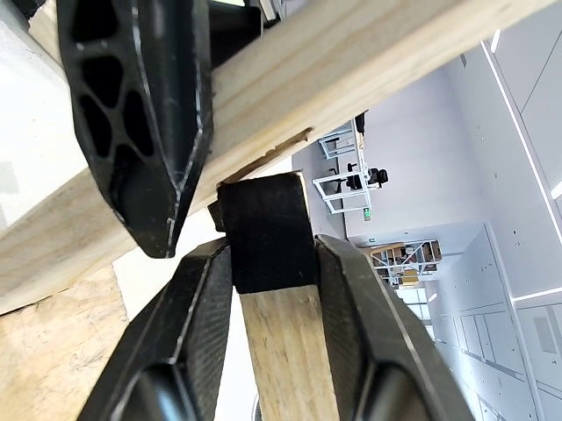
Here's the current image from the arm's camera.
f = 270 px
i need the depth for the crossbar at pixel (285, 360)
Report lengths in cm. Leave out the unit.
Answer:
10.4
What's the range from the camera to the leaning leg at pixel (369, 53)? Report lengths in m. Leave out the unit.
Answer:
0.062
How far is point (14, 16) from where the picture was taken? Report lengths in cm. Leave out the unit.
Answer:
15.6
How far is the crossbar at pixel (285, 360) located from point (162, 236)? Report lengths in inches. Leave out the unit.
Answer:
2.7
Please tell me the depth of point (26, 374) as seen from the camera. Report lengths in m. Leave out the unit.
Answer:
0.106
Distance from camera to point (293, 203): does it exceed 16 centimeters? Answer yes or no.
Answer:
No.
